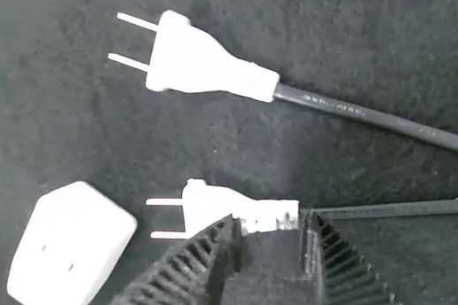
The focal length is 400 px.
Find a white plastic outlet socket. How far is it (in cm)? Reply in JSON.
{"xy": [67, 247], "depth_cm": 14.4}
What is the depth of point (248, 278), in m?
0.154
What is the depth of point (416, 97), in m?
0.123
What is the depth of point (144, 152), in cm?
14.9
